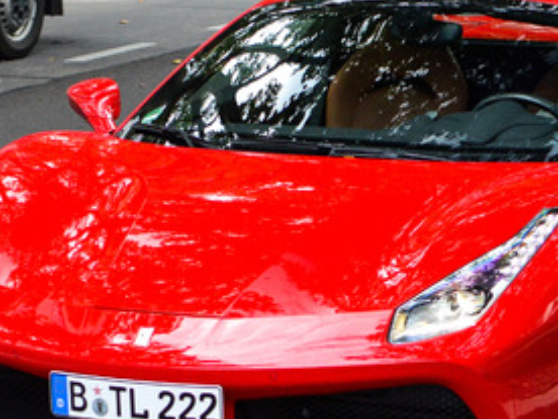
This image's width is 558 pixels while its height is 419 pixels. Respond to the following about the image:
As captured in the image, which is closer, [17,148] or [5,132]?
[17,148]

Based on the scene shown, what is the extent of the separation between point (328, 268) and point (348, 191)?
436 mm

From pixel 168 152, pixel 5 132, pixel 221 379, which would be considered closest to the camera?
pixel 221 379

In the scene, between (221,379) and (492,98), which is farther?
(492,98)

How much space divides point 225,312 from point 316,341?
242mm

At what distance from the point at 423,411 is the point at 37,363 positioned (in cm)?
91

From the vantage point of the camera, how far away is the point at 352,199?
5.35 m

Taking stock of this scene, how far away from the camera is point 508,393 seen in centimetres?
482

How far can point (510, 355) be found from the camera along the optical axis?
4813 mm

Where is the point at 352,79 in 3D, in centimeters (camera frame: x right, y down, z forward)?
(21, -38, 610)

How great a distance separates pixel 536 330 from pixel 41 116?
7.25 metres

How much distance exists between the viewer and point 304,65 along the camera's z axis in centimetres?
619

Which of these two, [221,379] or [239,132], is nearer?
[221,379]

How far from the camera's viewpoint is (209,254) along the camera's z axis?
5.14 m

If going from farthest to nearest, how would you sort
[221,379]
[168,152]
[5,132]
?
[5,132], [168,152], [221,379]

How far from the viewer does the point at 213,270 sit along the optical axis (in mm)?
5066

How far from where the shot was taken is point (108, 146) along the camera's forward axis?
594 cm

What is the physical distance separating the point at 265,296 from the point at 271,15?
1.74 metres

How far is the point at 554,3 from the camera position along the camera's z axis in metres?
6.22

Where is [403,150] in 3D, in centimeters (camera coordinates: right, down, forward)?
(34, -16, 576)

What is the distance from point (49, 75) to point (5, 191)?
26.1 ft

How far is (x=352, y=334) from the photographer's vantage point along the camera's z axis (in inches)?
189

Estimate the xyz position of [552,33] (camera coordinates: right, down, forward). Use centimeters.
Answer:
(80, -51, 617)
